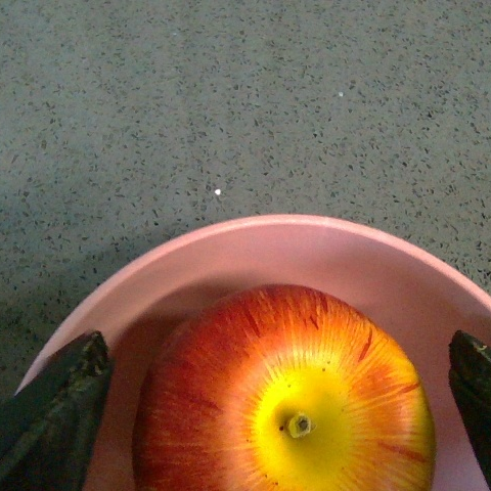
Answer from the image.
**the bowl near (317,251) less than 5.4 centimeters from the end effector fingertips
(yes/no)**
yes

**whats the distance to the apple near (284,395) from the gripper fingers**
19 millimeters

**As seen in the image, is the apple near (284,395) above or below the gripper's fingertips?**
below

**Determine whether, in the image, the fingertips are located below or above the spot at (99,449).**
above

